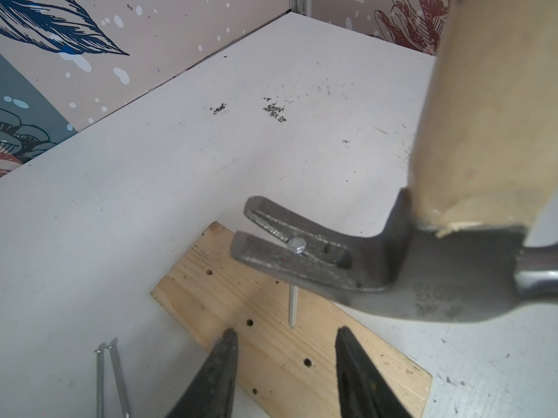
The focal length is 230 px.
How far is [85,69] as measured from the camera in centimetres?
38.3

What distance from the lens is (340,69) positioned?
41.4 centimetres

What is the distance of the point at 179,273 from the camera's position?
0.204m

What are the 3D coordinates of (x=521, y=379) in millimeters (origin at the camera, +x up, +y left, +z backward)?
(-122, -185, -177)

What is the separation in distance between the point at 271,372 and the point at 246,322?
0.035 m

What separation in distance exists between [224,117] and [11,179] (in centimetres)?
30.8

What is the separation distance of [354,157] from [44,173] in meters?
0.433

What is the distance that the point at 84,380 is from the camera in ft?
0.672

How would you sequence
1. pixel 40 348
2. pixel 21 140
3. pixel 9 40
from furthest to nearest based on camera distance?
1. pixel 21 140
2. pixel 9 40
3. pixel 40 348

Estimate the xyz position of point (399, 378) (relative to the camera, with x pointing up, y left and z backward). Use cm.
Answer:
(-10.2, -7.8, -15.2)

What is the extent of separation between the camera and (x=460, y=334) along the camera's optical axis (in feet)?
0.641

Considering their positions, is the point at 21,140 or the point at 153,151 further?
the point at 21,140

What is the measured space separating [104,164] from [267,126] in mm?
238

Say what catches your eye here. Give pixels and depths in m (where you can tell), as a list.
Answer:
- nail (293, 307)
- block (278, 369): 0.162 m

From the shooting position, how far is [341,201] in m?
0.273

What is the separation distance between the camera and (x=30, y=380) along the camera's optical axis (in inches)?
8.25

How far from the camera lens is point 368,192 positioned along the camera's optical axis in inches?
10.85

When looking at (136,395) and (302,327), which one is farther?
(136,395)
